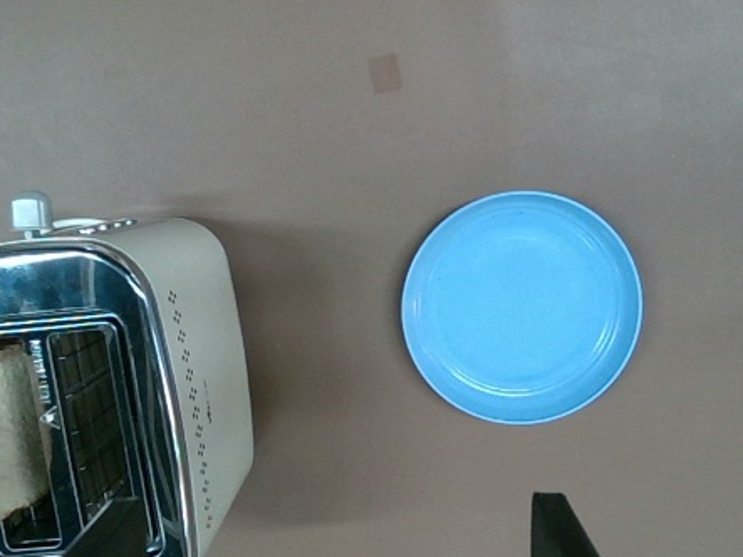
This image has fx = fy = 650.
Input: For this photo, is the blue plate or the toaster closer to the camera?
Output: toaster
